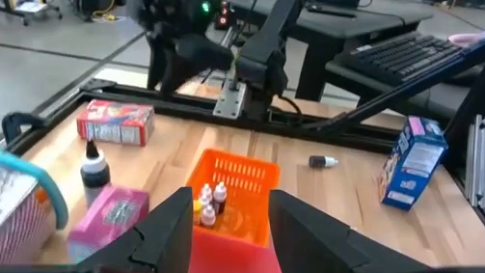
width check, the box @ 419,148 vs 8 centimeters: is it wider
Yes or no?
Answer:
no
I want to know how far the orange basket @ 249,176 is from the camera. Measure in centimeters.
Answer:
46.4 centimeters
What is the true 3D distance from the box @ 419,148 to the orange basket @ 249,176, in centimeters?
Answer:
23.2 centimeters
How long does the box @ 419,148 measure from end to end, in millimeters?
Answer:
134 millimeters
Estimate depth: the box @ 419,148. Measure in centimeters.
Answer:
41.7 centimeters
